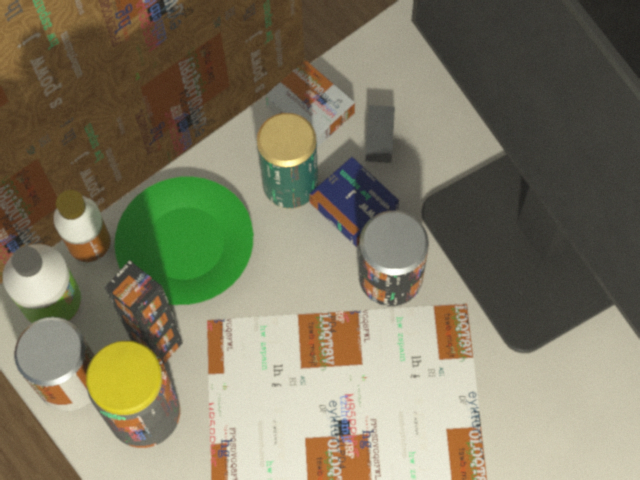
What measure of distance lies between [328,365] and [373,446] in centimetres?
10.4

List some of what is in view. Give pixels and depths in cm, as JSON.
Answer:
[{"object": "box", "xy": [312, 100], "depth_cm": 148.4}, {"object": "can", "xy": [288, 159], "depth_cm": 135.1}]

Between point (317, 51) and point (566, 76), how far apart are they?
4.678 ft

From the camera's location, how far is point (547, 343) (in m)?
1.389

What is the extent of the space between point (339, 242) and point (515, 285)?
0.208 meters

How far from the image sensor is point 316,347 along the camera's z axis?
1.396 metres

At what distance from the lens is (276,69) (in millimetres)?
2293

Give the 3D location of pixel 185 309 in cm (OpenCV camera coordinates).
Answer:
(-15.3, 7.9, 141.6)

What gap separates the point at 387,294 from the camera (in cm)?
137.3

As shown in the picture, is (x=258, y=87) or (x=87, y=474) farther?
(x=258, y=87)

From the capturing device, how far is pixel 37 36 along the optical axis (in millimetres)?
1723

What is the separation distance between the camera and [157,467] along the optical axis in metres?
1.347

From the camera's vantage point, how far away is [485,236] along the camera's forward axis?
1.434m

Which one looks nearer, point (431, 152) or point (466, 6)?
point (466, 6)

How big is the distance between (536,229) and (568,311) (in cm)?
10.0

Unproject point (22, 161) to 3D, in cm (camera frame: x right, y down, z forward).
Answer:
(-46.6, -12.3, 194.4)

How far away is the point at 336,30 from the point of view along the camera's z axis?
98.84 inches

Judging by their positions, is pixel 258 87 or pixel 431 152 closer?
pixel 431 152
